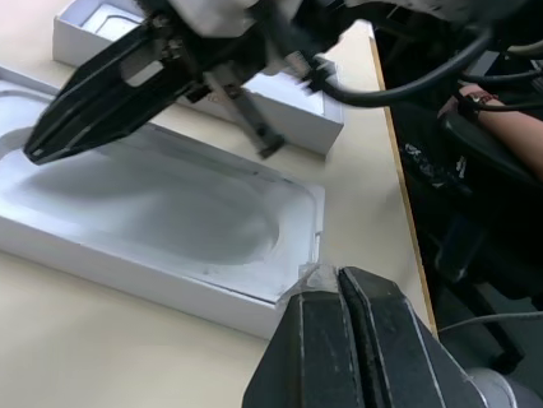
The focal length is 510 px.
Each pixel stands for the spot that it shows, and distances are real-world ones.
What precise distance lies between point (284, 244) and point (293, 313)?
0.178 metres

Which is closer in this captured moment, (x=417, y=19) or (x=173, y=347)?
(x=173, y=347)

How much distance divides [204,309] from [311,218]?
91mm

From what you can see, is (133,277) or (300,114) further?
(300,114)

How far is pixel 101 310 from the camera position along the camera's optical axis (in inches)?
7.71

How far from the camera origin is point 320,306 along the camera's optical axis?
2.86 inches

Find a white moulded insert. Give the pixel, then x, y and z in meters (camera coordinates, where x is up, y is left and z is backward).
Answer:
(151,198), at (0.002, 0.058, -0.244)

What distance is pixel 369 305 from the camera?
0.236 ft

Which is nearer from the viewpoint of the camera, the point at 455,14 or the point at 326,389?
the point at 326,389

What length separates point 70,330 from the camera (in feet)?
0.610

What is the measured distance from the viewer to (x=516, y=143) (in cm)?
88.2

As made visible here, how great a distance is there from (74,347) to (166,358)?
1.33 inches

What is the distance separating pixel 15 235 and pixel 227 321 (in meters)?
0.089

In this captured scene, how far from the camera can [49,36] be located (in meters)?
0.326

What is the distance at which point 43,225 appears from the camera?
19.7 cm

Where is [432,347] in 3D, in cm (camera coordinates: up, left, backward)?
(-2.0, -2.2, -6.7)

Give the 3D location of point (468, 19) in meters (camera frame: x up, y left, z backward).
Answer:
(0.090, -0.096, -0.250)

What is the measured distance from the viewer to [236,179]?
0.278 m
